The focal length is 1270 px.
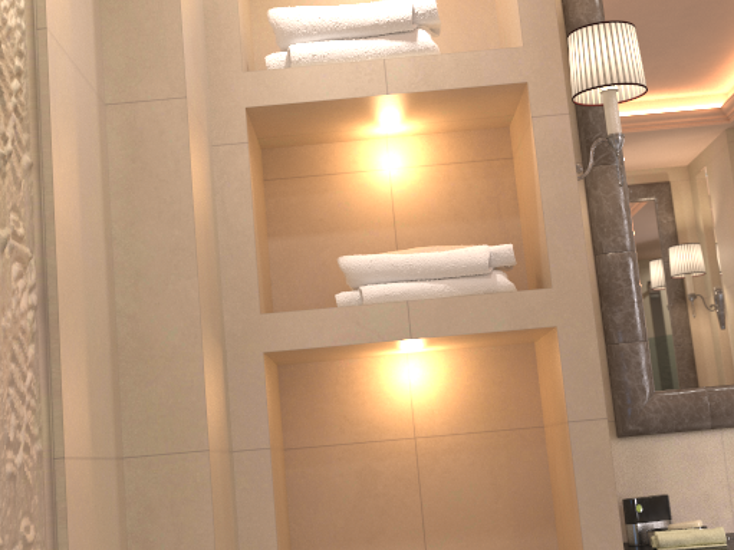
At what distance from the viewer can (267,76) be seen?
8.89 ft

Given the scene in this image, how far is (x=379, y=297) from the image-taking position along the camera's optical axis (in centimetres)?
268

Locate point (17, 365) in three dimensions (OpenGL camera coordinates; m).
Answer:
(-0.47, -0.12, -1.70)

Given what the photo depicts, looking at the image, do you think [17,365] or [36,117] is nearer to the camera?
[17,365]

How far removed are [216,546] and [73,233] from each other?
0.62m

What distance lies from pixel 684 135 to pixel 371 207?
32.0 inches

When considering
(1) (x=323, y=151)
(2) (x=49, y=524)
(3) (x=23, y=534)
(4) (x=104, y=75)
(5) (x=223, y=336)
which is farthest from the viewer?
(1) (x=323, y=151)

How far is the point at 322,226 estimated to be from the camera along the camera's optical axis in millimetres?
3043

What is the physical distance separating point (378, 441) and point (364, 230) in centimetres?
50

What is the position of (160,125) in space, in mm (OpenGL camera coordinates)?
(-379, 273, -2314)

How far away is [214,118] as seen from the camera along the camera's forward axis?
8.85 ft

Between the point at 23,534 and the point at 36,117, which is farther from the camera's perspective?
the point at 36,117

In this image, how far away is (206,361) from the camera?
7.51 feet

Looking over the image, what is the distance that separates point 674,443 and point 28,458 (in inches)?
71.5

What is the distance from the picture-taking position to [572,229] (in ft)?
8.72

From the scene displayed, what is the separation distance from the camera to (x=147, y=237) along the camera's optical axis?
2.29m

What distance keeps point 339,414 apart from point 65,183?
1201 millimetres

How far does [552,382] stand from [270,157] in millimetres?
869

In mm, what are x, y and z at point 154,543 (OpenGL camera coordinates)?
(-365, -460, -2210)

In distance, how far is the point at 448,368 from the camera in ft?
9.82

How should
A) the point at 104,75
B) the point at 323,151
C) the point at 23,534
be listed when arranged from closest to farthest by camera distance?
the point at 23,534 < the point at 104,75 < the point at 323,151

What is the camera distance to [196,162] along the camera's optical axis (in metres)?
2.38

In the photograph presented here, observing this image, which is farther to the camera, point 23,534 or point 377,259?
point 377,259
